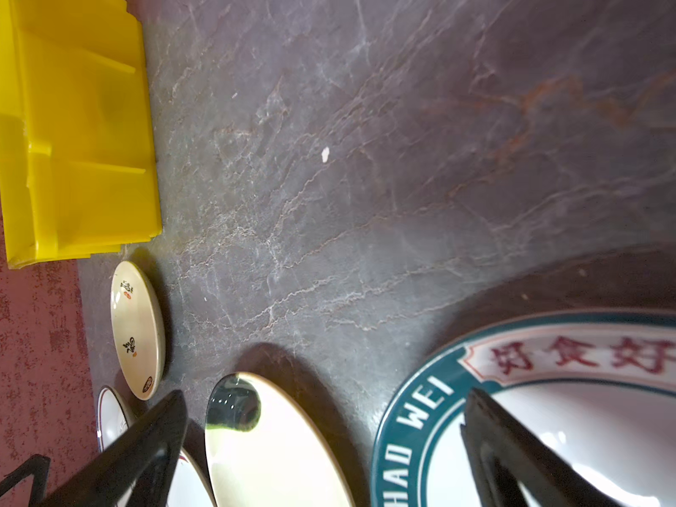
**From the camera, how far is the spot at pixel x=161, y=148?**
27.8 centimetres.

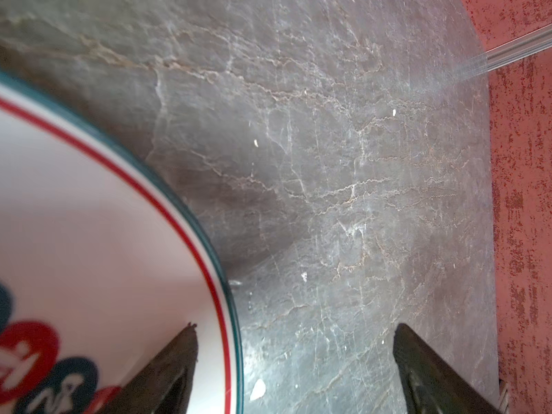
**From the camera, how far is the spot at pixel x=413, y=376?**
7.6 centimetres.

